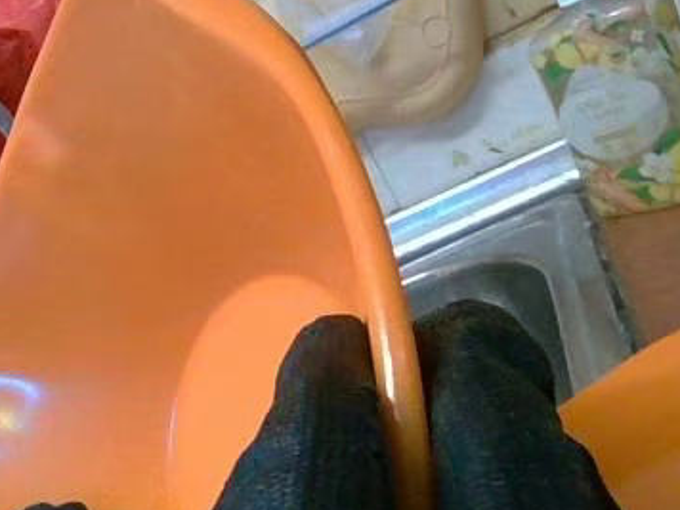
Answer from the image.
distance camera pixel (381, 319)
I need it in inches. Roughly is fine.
3 in
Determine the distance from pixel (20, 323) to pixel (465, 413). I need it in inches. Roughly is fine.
7 in
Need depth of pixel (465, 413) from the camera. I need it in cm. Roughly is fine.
7 cm
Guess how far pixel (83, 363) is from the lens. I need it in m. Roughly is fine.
0.23 m
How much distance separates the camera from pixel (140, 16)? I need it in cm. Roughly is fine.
14 cm
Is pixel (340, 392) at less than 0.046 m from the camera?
no
